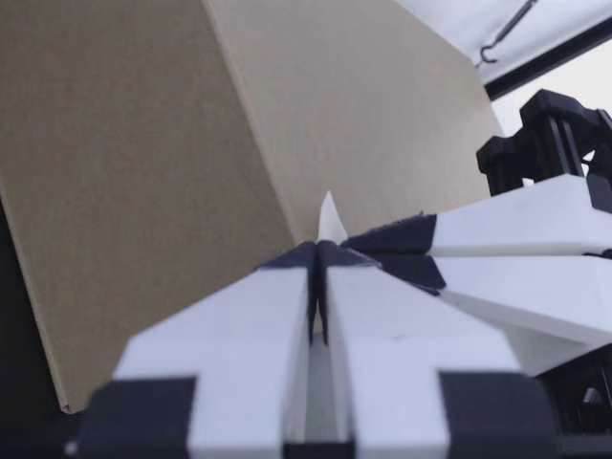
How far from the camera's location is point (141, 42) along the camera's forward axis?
206 millimetres

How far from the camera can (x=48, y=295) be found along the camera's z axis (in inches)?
9.17

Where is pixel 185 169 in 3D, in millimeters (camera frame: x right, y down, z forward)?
(-45, -18, 198)

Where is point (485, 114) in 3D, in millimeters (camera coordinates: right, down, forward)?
(129, -90, 491)

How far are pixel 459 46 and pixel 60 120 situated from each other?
1.501 ft

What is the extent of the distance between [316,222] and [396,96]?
0.143 meters

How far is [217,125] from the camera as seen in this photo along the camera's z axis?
0.192 metres

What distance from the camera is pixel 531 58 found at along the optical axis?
2.159 ft

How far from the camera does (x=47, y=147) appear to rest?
23.1 cm

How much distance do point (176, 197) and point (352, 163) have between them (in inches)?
2.72

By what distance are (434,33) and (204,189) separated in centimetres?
32.1

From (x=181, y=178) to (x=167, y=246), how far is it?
0.023 meters

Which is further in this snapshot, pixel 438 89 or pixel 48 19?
pixel 438 89

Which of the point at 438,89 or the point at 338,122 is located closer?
the point at 338,122

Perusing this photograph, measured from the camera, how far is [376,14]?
347 millimetres

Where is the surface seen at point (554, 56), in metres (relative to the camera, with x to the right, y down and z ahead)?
(0.244, -0.181, 0.649)

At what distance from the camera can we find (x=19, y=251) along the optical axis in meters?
0.239

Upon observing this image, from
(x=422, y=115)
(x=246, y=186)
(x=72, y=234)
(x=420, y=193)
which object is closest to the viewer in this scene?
(x=246, y=186)

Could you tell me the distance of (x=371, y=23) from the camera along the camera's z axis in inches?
13.06

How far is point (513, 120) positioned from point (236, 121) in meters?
0.583

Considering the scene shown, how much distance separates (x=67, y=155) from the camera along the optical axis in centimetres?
22.5

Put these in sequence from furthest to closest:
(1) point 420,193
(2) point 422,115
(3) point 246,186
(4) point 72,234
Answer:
1. (2) point 422,115
2. (1) point 420,193
3. (4) point 72,234
4. (3) point 246,186

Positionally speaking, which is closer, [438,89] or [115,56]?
[115,56]
